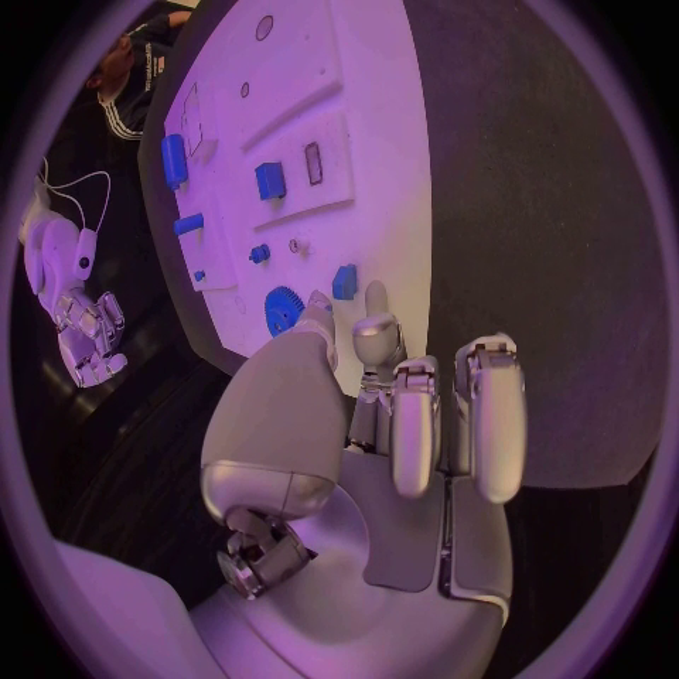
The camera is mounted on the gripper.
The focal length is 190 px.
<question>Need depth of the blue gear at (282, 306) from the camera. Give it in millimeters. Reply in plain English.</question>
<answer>The blue gear at (282, 306) sits 196 millimeters from the camera.</answer>
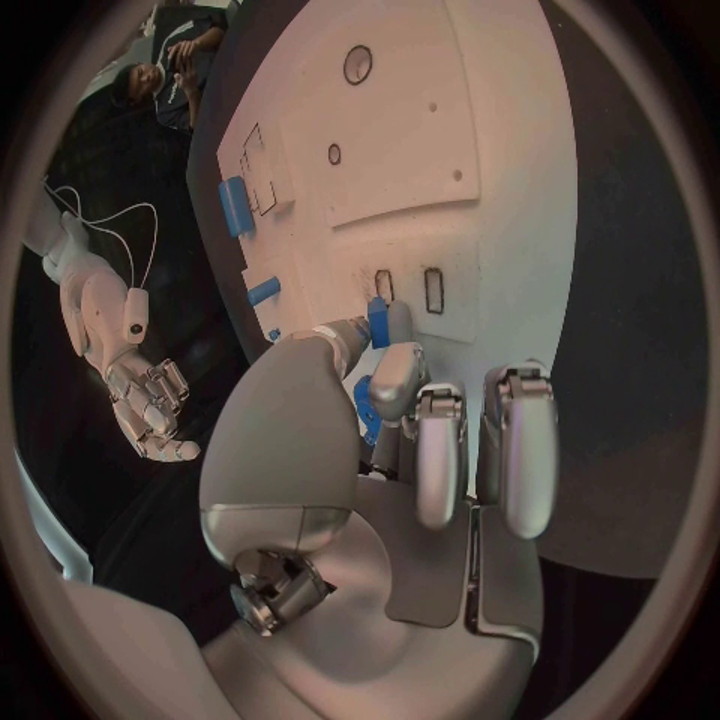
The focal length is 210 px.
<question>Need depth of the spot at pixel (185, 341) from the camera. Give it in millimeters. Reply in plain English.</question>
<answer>The spot at pixel (185, 341) sits 754 millimeters from the camera.</answer>
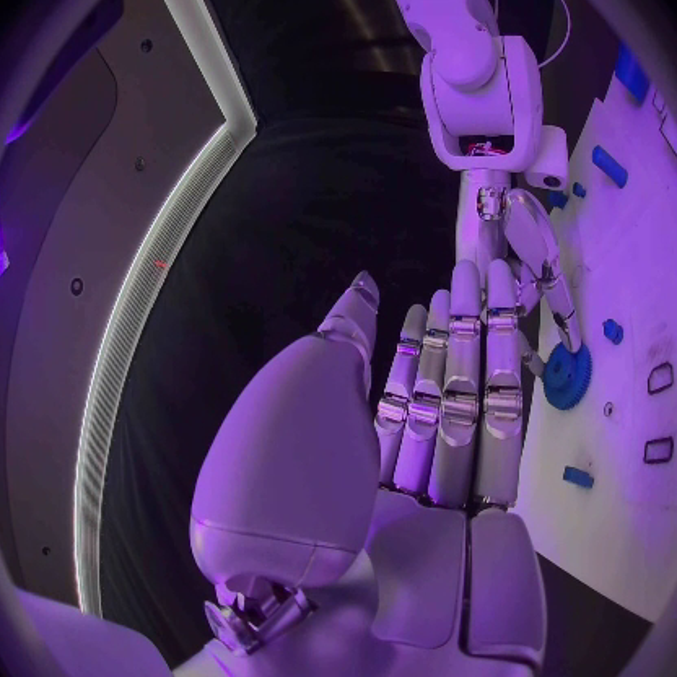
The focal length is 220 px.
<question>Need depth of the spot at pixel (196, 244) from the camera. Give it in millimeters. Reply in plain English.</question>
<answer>The spot at pixel (196, 244) sits 969 millimeters from the camera.</answer>
